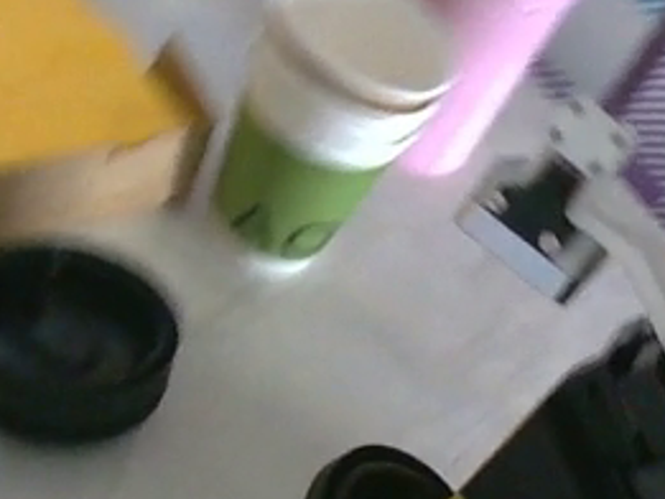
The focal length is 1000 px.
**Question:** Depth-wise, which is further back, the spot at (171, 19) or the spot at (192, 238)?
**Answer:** the spot at (171, 19)

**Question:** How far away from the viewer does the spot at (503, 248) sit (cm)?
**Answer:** 27.5 cm

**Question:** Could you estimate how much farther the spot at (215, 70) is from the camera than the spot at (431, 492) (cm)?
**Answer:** 33.0 cm

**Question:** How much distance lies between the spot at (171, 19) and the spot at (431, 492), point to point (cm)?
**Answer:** 42.4 cm

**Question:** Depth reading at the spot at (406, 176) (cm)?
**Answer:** 64.7 cm

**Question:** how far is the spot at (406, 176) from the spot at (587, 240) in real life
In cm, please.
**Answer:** 38.4 cm

